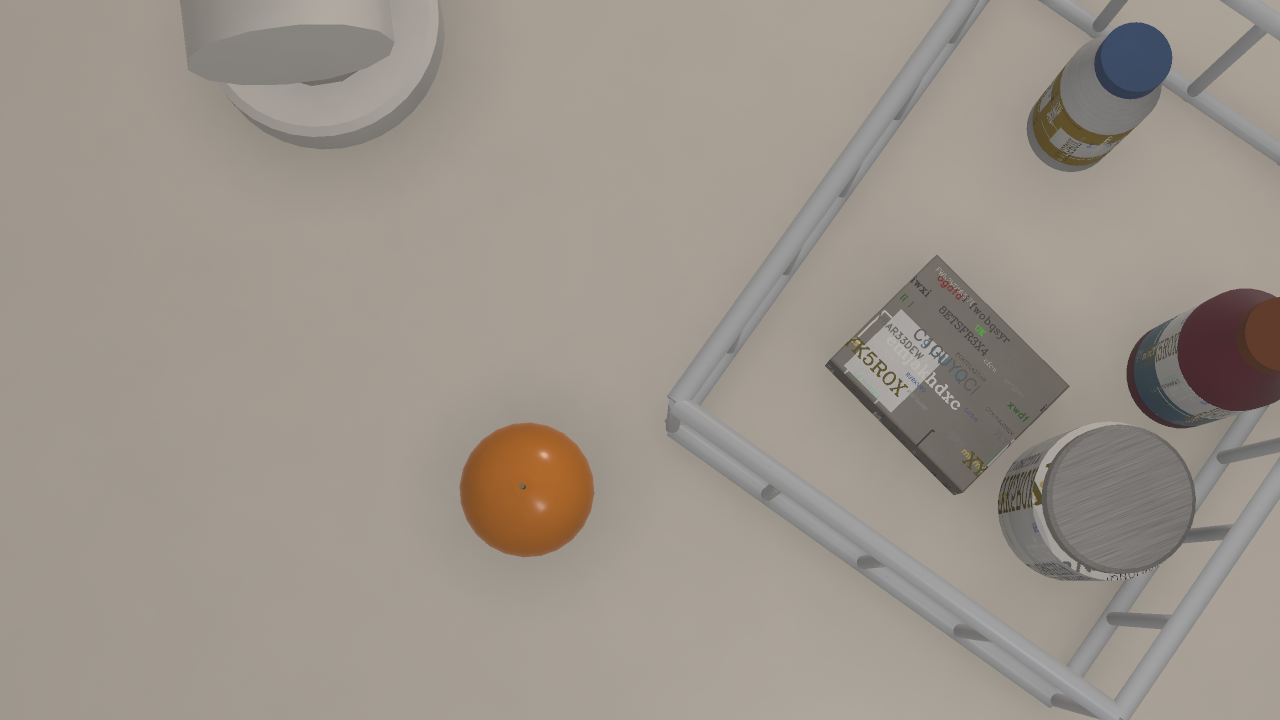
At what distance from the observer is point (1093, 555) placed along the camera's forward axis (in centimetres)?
84.5

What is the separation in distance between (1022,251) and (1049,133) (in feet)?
0.208

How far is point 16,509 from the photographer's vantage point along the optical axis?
37.83 inches

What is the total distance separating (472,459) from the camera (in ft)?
3.019

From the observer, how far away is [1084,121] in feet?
2.918

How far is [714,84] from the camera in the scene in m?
0.983

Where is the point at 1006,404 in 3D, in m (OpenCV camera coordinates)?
(0.170, 0.021, 0.934)

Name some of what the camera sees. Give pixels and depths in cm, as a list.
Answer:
- bottle (1099, 97): 86.8 cm

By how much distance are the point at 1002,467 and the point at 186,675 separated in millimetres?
400

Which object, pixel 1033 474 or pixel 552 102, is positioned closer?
pixel 1033 474

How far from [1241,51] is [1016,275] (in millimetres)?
152

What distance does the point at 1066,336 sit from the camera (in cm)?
96.8

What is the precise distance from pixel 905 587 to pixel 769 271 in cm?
19.4

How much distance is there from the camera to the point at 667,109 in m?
0.981

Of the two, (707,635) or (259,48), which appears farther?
(707,635)

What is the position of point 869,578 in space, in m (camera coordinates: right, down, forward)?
(0.108, 0.103, 0.947)

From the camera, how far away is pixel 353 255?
974mm
